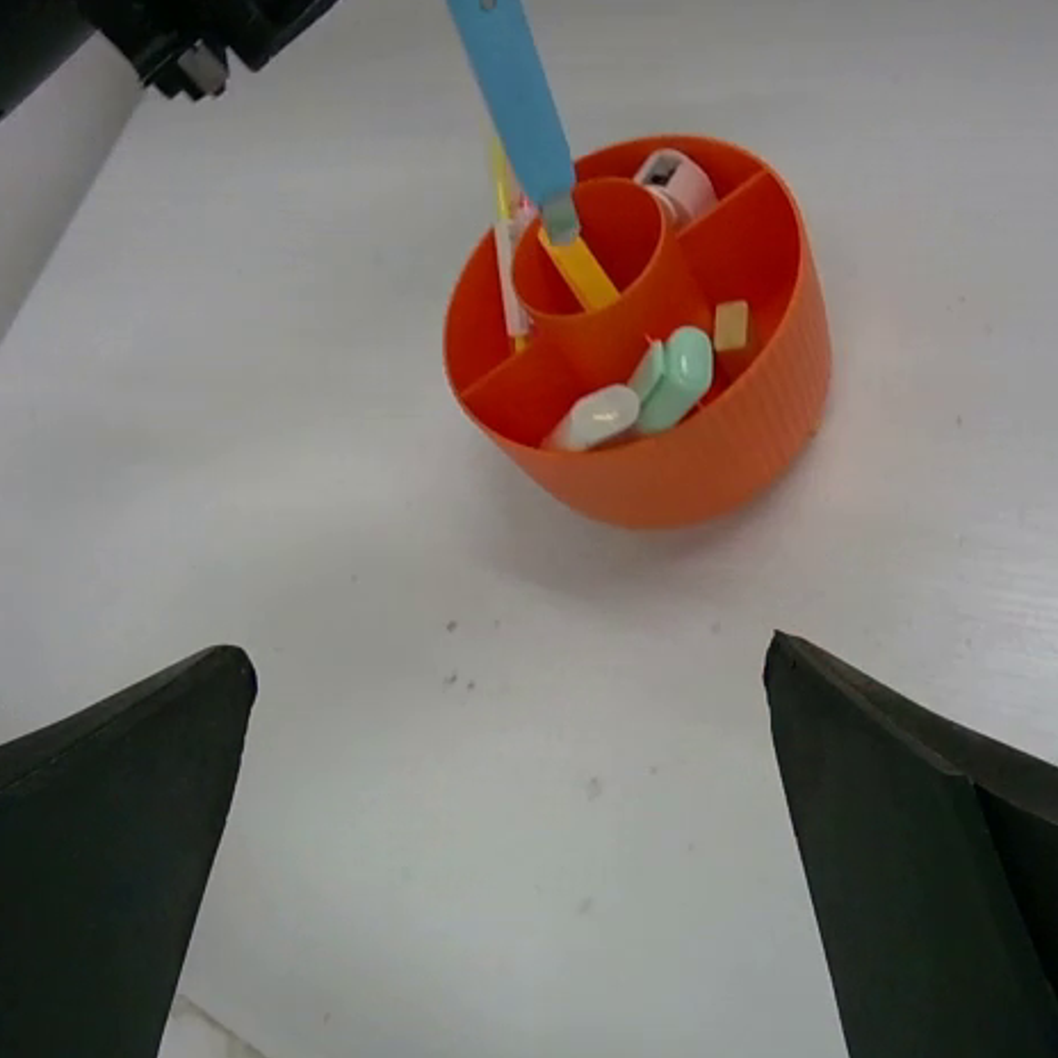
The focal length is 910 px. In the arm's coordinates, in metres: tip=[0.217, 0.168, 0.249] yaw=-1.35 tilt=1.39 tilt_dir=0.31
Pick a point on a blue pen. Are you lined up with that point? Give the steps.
Blue pen: pixel (525, 121)
Spot straight below the gripper: (795, 861)
Error right in the picture ≈ -0.010 m
Error up in the picture ≈ 0.171 m
Picture right, in the arm's axes = (cos(yaw), sin(yaw)) = (cos(-1.35), sin(-1.35)) = (0.219, -0.976)
Picture up, in the arm's axes = (-sin(yaw), cos(yaw)) = (0.976, 0.219)
Move = error right × picture right + error up × picture up = -0.010 × (0.219, -0.976) + 0.171 × (0.976, 0.219) = (0.165, 0.047) m
New position = tip + move = (0.217, 0.168) + (0.165, 0.047) = (0.382, 0.215) m
Length of the move = √(0.165² + 0.047²) = 0.172 m
Lined up (within 0.02 m)? 0.172 ≥ 0.02, so no
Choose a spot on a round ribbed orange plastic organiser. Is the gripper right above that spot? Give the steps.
Round ribbed orange plastic organiser: pixel (682, 475)
Spot straight below the gripper: (795, 861)
Error right in the picture ≈ -0.008 m
Error up in the picture ≈ 0.127 m
Picture right, in the arm's axes = (cos(yaw), sin(yaw)) = (cos(-1.35), sin(-1.35)) = (0.219, -0.976)
Picture up, in the arm's axes = (-sin(yaw), cos(yaw)) = (0.976, 0.219)
Move = error right × picture right + error up × picture up = -0.008 × (0.219, -0.976) + 0.127 × (0.976, 0.219) = (0.122, 0.036) m
New position = tip + move = (0.217, 0.168) + (0.122, 0.036) = (0.339, 0.204) m
Length of the move = √(0.122² + 0.036²) = 0.127 m
Lined up (within 0.02 m)? 0.127 ≥ 0.02, so no
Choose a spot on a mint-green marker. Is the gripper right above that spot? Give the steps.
Mint-green marker: pixel (682, 368)
Spot straight below the gripper: (795, 861)
Error right in the picture ≈ 0.010 m (measured in the arm's xy plane; from this camera angle, the point appears left of the landing spot)
Error up in the picture ≈ 0.127 m
Picture right, in the arm's axes = (cos(yaw), sin(yaw)) = (cos(-1.35), sin(-1.35)) = (0.219, -0.976)
Picture up, in the arm's axes = (-sin(yaw), cos(yaw)) = (0.976, 0.219)
Move = error right × picture right + error up × picture up = 0.010 × (0.219, -0.976) + 0.127 × (0.976, 0.219) = (0.126, 0.018) m
New position = tip + move = (0.217, 0.168) + (0.126, 0.018) = (0.343, 0.186) m
Length of the move = √(0.126² + 0.018²) = 0.127 m
Lined up (within 0.02 m)? 0.127 ≥ 0.02, so no
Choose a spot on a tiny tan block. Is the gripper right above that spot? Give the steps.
Tiny tan block: pixel (733, 315)
Spot straight below the gripper: (795, 861)
Error right in the picture ≈ 0.017 m (measured in the arm's xy plane; from this camera angle, the point appears left of the landing spot)
Error up in the picture ≈ 0.196 m
Picture right, in the arm's axes = (cos(yaw), sin(yaw)) = (cos(-1.35), sin(-1.35)) = (0.219, -0.976)
Picture up, in the arm's axes = (-sin(yaw), cos(yaw)) = (0.976, 0.219)
Move = error right × picture right + error up × picture up = 0.017 × (0.219, -0.976) + 0.196 × (0.976, 0.219) = (0.195, 0.026) m
New position = tip + move = (0.217, 0.168) + (0.195, 0.026) = (0.412, 0.194) m
Length of the move = √(0.195² + 0.026²) = 0.197 m
Lined up (within 0.02 m)? 0.197 ≥ 0.02, so no
